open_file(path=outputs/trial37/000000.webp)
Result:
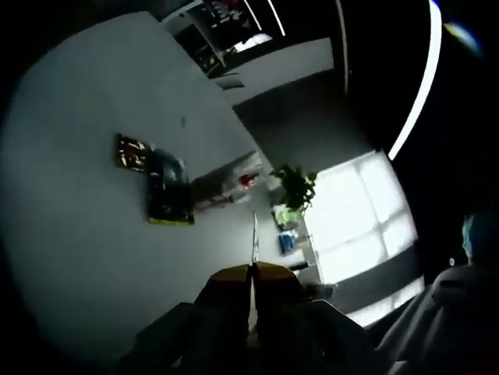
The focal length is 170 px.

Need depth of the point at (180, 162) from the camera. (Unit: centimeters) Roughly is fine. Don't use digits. thirty-five centimetres
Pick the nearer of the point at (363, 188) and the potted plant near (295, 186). the potted plant near (295, 186)
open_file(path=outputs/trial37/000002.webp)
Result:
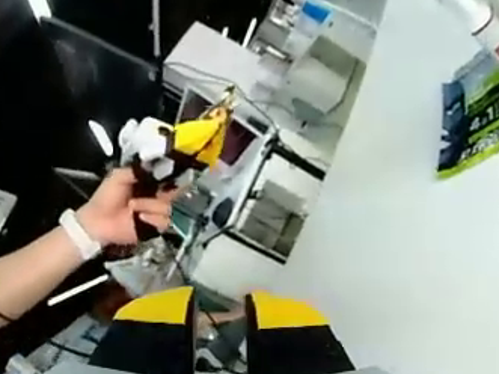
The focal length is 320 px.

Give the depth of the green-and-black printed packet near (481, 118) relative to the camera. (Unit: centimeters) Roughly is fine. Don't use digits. twenty-five centimetres
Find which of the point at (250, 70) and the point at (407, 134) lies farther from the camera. the point at (250, 70)
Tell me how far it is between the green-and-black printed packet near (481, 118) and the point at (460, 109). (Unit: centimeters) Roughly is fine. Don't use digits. five centimetres
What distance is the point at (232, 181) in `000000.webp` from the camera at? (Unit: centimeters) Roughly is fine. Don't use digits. thirty-two centimetres
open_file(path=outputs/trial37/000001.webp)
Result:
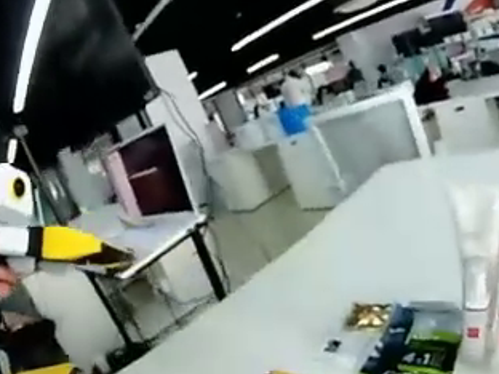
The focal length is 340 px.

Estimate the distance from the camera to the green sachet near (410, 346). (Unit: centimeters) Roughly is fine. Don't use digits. thirty-five centimetres
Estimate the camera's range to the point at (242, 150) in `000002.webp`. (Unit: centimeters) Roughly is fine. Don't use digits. eighty-eight centimetres
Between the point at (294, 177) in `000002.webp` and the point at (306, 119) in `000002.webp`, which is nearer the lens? the point at (294, 177) in `000002.webp`
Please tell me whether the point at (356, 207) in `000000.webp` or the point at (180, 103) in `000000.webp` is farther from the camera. the point at (356, 207) in `000000.webp`
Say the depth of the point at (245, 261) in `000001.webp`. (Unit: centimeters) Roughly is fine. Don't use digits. two hundred sixty-one centimetres
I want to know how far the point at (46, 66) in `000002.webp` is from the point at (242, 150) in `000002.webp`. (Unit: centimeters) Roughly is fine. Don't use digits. two hundred thirty-four centimetres
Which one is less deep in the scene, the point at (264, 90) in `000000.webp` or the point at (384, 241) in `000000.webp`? the point at (384, 241) in `000000.webp`
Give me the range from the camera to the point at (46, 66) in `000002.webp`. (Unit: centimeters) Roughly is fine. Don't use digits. two hundred nineteen centimetres
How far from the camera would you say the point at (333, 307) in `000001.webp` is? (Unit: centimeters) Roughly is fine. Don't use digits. fifty centimetres
